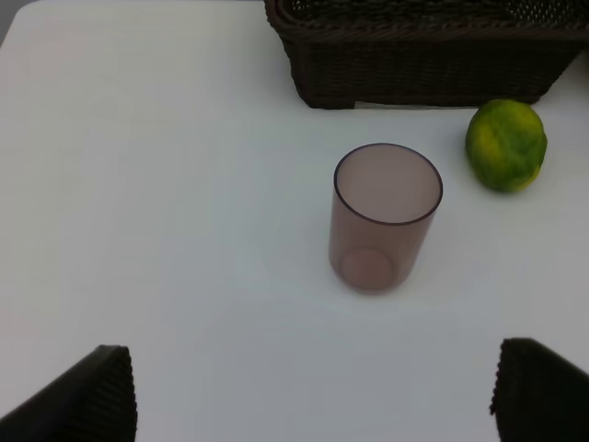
Query: Would a leftward swipe starting at the mauve cup, as seen by the camera, head toward the green fruit at (506, 137)?
Result: No.
Query: Moving sideways, through which edge could the mauve cup leave the frame only after the longer trip: right or left?
Result: Left.
Query: Would the green fruit at (506, 137) get closer to the centre if the camera's view shifted right?
Result: Yes.
